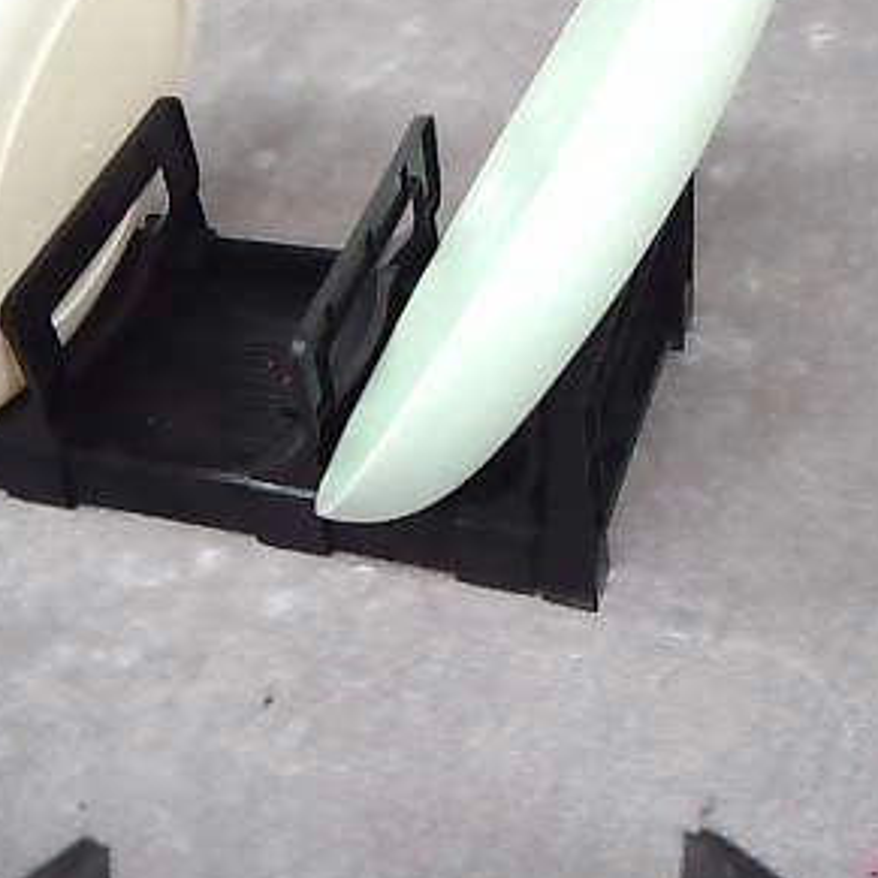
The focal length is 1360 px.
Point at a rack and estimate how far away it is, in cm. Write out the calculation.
Location: (194, 405)
Edge pixels: (66, 506), (137, 127)
Apparent size = sqrt((137 - 66)^2 + (506 - 127)^2) = 386 px
Actual size ≈ 11.6 cm
Distance = focal length * actual size / apparent size = 1360 * 11.6 / 386 = 40.9 cm
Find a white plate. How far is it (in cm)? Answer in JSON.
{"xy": [13, 28], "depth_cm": 31.5}
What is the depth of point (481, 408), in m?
0.280
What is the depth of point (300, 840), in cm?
33.6
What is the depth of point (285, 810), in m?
0.343
